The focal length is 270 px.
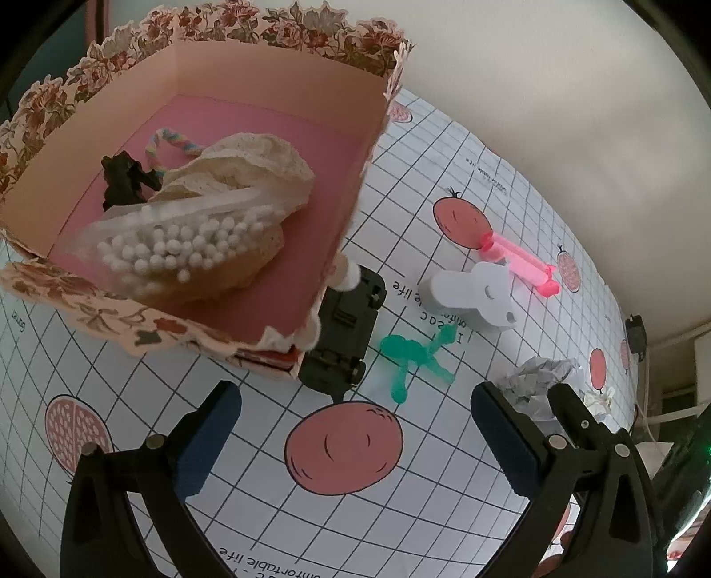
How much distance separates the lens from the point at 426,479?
14.1 cm

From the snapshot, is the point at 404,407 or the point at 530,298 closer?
the point at 404,407

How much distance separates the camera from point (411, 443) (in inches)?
5.76

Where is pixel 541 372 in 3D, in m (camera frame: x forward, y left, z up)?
(0.149, -0.129, -0.047)

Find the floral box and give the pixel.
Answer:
(285, 134)

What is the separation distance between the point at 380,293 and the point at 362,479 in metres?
0.106

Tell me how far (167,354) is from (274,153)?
0.428ft

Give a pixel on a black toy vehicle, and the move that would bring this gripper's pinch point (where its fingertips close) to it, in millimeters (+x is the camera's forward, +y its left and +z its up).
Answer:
(342, 338), offset (0, 5, 18)

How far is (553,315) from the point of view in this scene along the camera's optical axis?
22.9 centimetres

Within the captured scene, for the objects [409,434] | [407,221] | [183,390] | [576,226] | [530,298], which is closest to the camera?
[183,390]

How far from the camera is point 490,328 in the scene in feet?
0.573

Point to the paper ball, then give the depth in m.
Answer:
(538, 374), 0.152 m

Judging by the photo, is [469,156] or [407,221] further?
[469,156]

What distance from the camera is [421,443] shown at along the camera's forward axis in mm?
148

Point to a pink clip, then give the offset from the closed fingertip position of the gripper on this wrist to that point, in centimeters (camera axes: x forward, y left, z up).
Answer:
(520, 262), offset (7.5, -14.8, 7.1)

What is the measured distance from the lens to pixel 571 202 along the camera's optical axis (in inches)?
12.37

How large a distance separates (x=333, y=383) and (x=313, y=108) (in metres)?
0.200

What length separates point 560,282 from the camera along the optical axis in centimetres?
25.2

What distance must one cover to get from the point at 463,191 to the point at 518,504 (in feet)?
0.964

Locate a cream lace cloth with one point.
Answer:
[262, 165]

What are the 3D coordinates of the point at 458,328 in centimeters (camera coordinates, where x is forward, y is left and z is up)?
(18.0, -7.3, -1.7)

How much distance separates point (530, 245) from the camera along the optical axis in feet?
0.817
